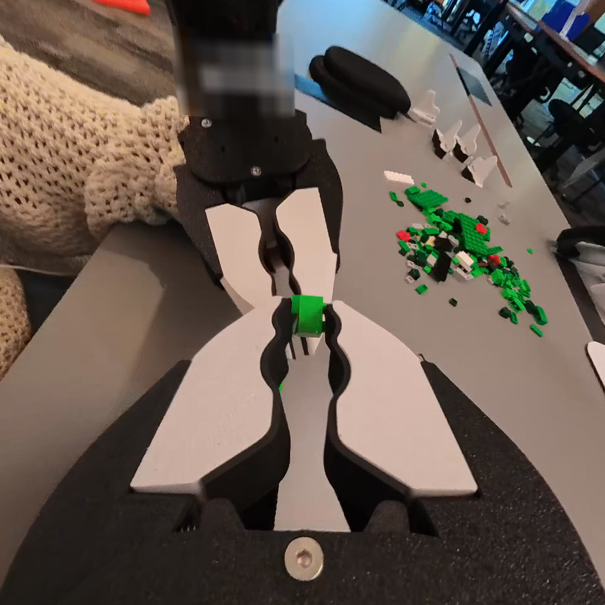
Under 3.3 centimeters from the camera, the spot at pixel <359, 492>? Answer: no
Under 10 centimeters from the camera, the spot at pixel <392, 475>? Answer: yes
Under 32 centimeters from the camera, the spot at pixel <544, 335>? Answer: no
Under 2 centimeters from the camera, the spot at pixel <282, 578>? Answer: no
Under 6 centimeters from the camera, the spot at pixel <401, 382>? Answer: no
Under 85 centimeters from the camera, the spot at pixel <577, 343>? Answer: yes
